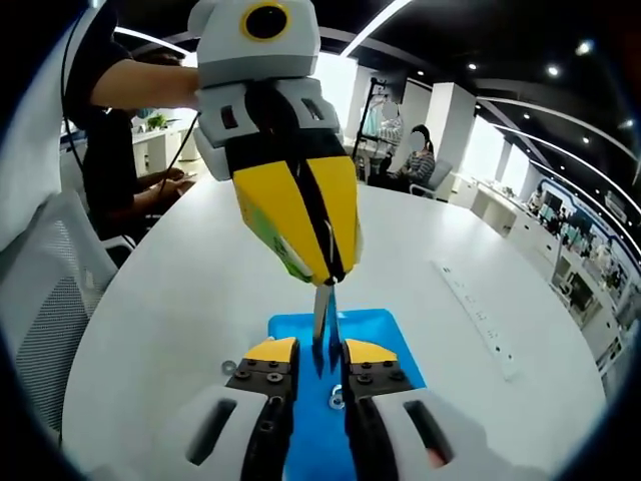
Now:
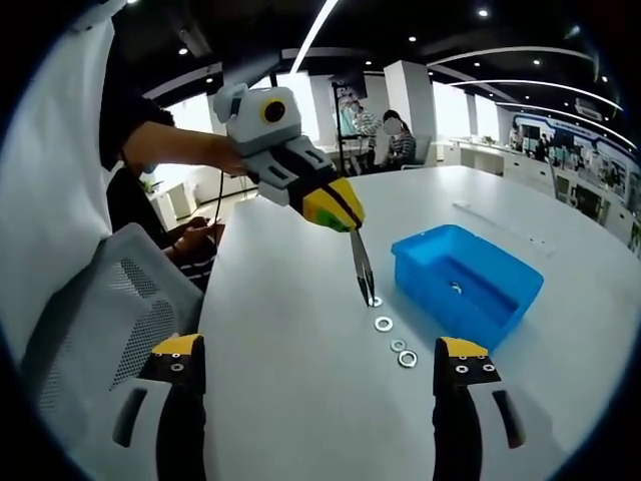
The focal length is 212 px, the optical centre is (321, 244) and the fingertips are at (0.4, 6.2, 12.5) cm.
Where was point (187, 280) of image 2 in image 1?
[106, 252]
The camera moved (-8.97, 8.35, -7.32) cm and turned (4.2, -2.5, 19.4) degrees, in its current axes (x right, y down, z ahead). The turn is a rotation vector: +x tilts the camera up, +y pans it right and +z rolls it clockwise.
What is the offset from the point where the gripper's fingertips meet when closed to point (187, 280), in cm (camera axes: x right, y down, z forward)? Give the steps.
Match in image 1: (106, 252)
Lens distortion: too large to triangulate
Estimated depth ≈ 27.3 cm
Right of the camera ≈ -20.3 cm
Down from the camera ≈ 5.4 cm
From the fingertips = (right, down, depth) − fingertips = (-20.3, 5.4, 27.3) − (0.4, 6.2, 12.5) = (-20.7, -0.8, 14.8) cm
Between the fingers? no
